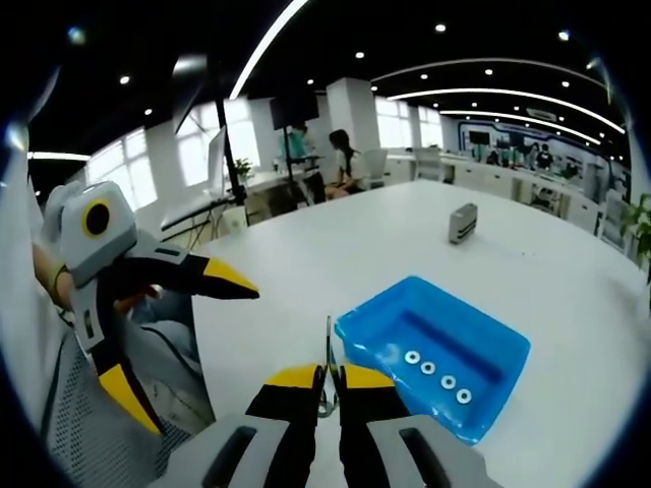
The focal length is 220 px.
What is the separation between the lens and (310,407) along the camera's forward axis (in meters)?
0.062

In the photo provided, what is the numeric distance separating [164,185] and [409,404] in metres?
4.534

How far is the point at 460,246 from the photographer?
0.393 metres

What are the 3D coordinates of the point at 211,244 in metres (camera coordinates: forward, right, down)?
(0.589, -0.358, -0.050)

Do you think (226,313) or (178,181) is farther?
(178,181)

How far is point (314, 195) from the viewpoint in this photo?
8.104ft

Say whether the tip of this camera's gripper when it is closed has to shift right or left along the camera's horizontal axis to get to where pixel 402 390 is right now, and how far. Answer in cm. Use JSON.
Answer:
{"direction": "right", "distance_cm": 5.2}

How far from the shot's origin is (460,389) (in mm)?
152

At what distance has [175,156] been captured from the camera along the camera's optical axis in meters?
2.924

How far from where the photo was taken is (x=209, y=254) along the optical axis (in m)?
0.523

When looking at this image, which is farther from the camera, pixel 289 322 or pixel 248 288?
pixel 289 322

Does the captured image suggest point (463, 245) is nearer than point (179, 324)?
Yes

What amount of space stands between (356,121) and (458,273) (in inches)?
157.91

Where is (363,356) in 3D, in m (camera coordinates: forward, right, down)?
(0.172, 0.031, 0.083)

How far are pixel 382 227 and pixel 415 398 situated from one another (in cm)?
44.7

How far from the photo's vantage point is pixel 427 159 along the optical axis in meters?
2.467

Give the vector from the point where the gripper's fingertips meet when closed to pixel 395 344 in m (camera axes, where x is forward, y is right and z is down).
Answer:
(0.096, 0.071, 0.032)

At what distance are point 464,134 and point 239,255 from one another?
306.38 inches

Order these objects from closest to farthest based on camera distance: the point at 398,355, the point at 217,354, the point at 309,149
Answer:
the point at 398,355 < the point at 217,354 < the point at 309,149

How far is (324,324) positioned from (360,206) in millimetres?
519

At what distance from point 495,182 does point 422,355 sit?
8.422 feet

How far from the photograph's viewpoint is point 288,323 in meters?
0.277

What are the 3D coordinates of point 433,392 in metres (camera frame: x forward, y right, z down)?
(0.159, 0.101, 0.126)

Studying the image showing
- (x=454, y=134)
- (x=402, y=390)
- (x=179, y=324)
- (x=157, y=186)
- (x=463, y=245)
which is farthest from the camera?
(x=454, y=134)

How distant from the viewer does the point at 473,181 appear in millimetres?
2002

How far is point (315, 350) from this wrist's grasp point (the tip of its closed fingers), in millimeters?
117

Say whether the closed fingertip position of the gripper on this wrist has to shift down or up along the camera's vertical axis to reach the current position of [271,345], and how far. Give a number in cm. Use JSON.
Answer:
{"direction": "down", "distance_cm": 4.3}
